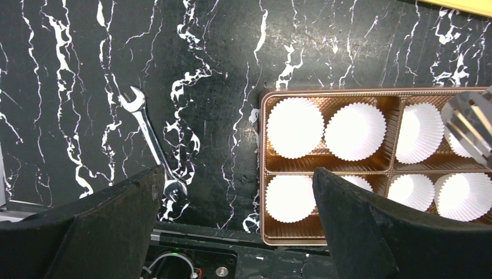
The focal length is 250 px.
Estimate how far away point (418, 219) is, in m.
0.072
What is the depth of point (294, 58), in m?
0.316
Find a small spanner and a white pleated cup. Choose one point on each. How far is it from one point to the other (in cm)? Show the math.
Small spanner: pixel (174, 185), depth ≈ 37.2 cm
White pleated cup: pixel (355, 127), depth ≈ 30.8 cm
Gap in the image plane ≈ 25.4 cm
Depth gap = 37.2 - 30.8 = 6.4 cm
Distance = sqrt(gap in the image plane^2 + depth gap^2) = sqrt(25.4^2 + 6.4^2) = 26.2 cm
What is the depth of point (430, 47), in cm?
31.0
